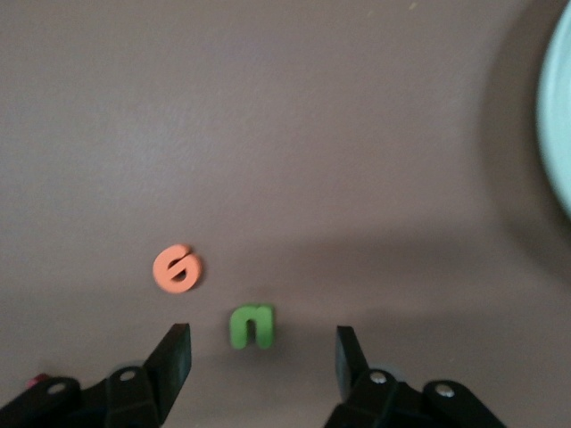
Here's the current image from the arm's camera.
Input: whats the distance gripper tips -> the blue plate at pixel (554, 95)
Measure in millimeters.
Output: 180
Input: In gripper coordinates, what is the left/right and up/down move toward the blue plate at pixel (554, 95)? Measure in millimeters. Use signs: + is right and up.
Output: (137, 116)
